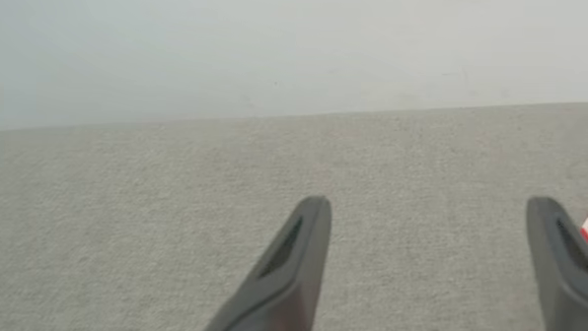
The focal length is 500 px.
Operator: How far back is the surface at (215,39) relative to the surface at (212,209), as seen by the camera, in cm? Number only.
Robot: 26.9
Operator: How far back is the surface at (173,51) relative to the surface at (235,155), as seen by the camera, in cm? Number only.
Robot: 22.2
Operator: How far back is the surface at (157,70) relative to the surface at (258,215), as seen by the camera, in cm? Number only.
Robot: 31.2
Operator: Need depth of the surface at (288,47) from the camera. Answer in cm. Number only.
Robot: 60.7
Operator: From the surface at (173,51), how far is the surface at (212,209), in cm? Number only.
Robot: 33.7
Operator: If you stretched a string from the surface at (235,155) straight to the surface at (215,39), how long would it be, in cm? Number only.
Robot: 25.2
